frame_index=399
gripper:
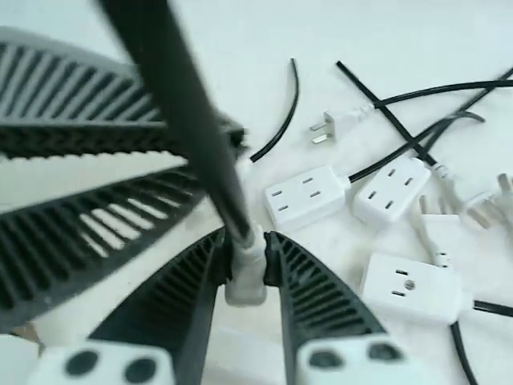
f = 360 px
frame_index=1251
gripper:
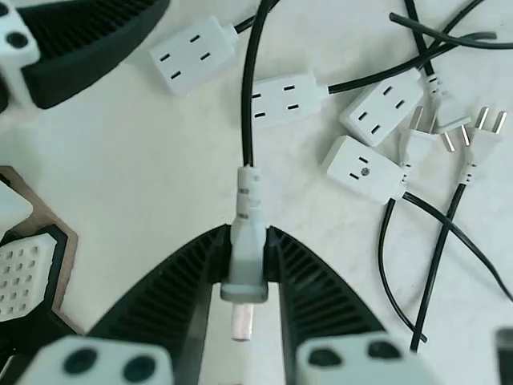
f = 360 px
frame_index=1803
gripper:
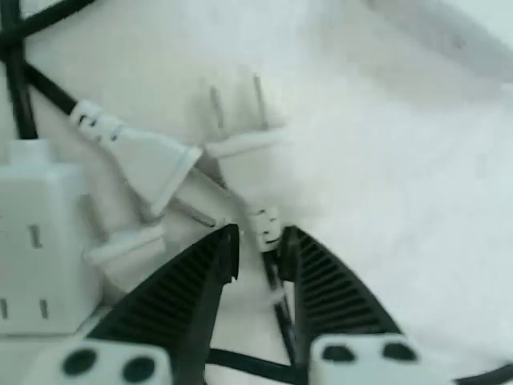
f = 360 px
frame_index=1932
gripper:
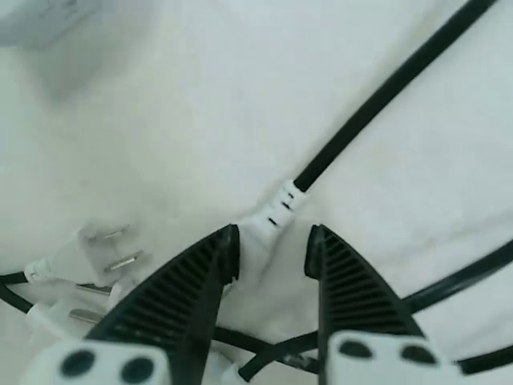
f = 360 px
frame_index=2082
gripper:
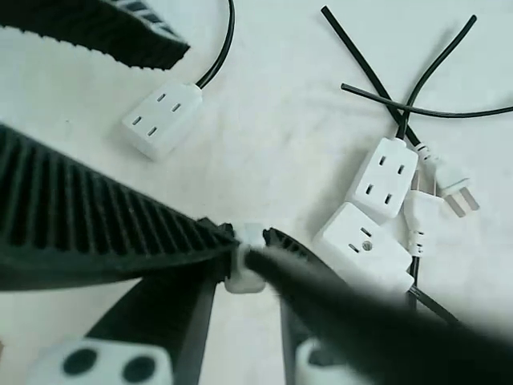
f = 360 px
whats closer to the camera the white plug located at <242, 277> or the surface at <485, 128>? white plug located at <242, 277>
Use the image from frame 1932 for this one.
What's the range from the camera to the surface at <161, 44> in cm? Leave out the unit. 11.3
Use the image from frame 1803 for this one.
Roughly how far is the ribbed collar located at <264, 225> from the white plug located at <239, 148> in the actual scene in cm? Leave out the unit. 2.6
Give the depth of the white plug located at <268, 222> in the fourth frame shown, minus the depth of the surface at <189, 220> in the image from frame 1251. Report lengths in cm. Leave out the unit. -13.5
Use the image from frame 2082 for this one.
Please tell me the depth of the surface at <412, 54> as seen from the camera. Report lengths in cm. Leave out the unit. 28.4
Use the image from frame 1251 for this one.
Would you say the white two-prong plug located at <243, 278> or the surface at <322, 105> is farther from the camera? surface at <322, 105>
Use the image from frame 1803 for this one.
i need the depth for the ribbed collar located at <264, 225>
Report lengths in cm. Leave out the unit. 11.5
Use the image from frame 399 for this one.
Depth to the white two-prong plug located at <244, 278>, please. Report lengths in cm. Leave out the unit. 12.3
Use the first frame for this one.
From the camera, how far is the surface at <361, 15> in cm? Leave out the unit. 35.9
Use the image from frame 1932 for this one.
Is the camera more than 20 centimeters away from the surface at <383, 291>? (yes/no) No.
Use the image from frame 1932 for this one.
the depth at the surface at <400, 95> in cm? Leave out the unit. 10.6
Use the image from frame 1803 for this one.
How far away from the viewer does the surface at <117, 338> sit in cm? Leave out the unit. 8.0
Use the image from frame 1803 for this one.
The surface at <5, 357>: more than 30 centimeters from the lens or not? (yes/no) No.
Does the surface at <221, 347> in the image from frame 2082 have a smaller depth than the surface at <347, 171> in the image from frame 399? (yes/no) Yes.
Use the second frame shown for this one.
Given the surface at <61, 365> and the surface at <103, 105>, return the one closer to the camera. surface at <61, 365>
